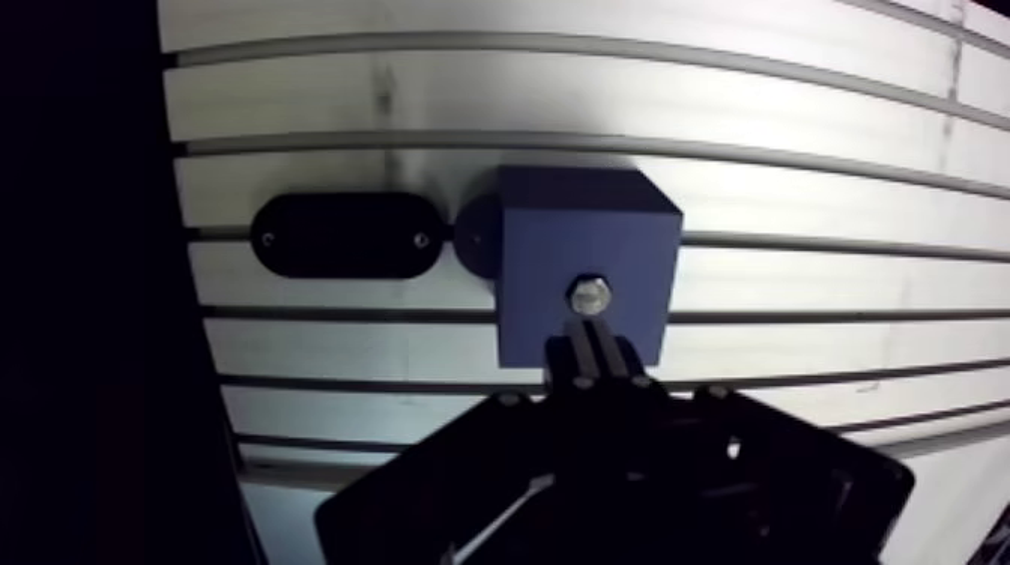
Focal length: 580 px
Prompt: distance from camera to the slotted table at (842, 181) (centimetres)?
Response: approximately 28.8 centimetres

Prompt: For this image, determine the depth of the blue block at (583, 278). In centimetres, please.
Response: approximately 23.6 centimetres

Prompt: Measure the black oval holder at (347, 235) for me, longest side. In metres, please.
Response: approximately 0.108 metres

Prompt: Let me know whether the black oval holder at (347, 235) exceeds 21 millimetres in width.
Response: yep

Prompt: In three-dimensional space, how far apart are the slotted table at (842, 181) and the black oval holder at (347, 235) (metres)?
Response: approximately 0.283 metres

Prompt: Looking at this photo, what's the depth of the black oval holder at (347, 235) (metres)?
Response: approximately 0.290 metres

